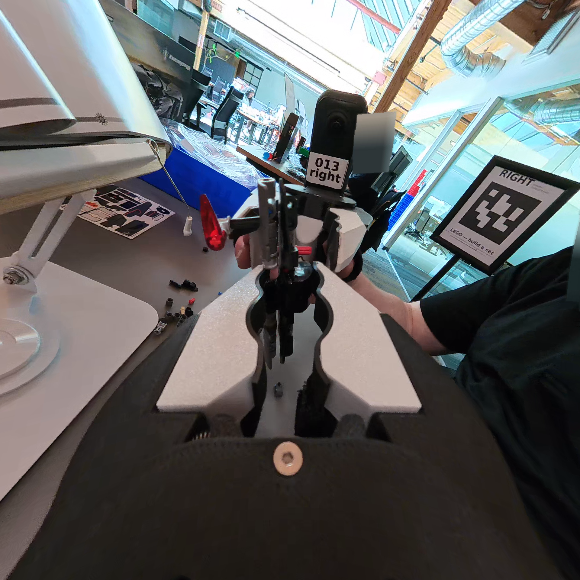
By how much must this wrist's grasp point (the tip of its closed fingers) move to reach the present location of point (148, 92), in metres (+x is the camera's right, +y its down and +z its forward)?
(-0.301, -0.403, 0.364)

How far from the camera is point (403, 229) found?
13.621ft

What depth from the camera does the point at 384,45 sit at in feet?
14.912

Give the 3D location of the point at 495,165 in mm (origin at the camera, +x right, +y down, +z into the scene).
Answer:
(671, -404, 793)

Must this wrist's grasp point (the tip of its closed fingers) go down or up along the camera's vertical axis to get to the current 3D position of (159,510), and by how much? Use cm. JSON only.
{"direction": "down", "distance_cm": 5.4}

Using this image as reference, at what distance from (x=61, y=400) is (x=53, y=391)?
0.40 inches

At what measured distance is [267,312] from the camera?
0.125m

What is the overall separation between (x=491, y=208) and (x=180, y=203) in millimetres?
951

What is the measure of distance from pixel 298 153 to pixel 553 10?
127.70 inches

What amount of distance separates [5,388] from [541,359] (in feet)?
1.472

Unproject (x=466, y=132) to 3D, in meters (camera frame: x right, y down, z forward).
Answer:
(2.515, -2.245, 3.460)

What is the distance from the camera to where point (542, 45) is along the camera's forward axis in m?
2.728

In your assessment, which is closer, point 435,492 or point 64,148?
point 435,492

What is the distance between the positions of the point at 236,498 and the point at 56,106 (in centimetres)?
15.5

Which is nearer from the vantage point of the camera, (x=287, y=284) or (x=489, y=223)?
(x=287, y=284)

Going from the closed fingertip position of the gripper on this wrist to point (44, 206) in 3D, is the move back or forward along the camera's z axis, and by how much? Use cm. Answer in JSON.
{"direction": "forward", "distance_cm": 4.2}

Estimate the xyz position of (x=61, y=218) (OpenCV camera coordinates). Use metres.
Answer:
(-0.187, -0.058, 0.199)

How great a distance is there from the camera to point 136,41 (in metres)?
0.447

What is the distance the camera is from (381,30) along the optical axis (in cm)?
436.5

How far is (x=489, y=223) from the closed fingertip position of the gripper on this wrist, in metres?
0.962

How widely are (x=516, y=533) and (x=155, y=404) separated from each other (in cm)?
7.9

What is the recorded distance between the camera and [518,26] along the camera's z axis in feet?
9.214

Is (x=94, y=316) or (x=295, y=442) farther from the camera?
(x=94, y=316)

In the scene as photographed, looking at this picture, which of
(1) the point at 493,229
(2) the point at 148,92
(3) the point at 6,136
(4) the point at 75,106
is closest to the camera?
(3) the point at 6,136

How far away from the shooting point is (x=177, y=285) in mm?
335

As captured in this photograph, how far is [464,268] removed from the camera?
10.271 ft

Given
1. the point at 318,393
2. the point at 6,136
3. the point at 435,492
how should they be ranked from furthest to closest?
1. the point at 6,136
2. the point at 318,393
3. the point at 435,492
